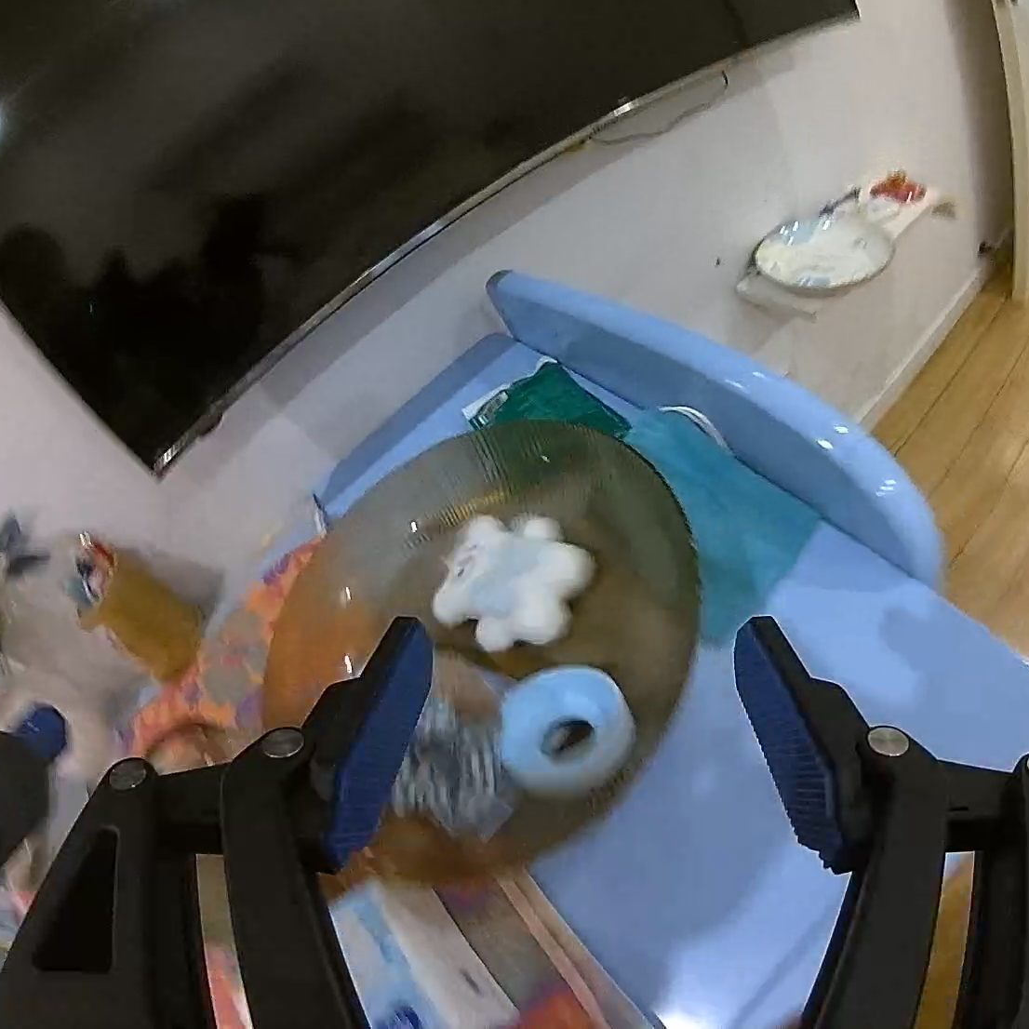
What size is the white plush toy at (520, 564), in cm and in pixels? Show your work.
Real size ≈ 9.1 cm
Endpoints: (482, 646), (543, 518)
Apparent size = √((543 - 482)² + (646 - 518)²) = 142 px
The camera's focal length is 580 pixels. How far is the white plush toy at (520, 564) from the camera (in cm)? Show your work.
Depth = focal length · real size / apparent size = 580 · 9.1 / 142 = 37.2 cm
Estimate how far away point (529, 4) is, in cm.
35.1
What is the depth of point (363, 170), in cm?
36.0
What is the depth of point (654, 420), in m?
0.354
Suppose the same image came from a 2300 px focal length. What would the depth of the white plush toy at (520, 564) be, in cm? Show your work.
Depth = focal length · real size / apparent size = 2300 · 9.1 / 142 = 147.4 cm
